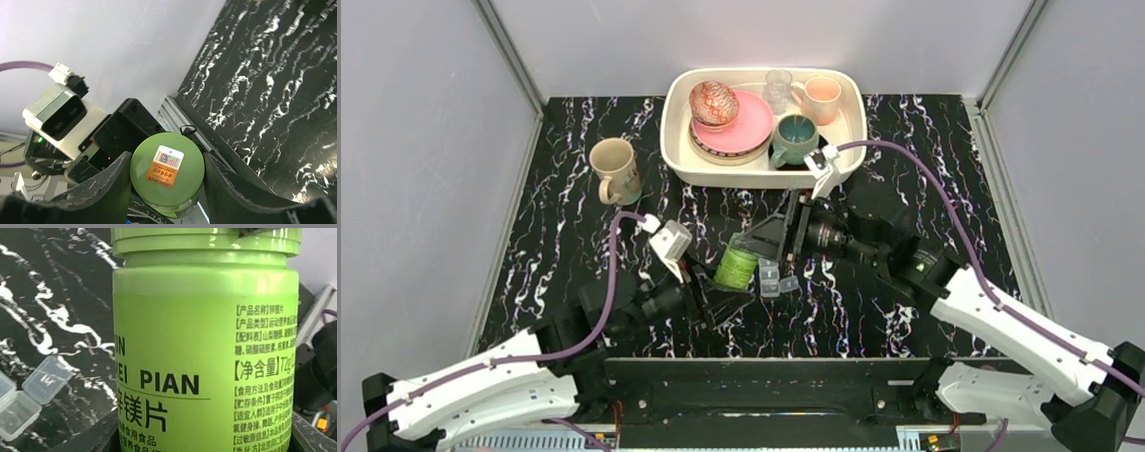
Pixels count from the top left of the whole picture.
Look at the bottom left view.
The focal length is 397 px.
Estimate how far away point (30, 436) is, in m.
0.357
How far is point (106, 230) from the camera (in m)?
0.543
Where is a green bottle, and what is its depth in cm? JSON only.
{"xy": [203, 317], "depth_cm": 8.4}
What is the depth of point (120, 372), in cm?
9.9
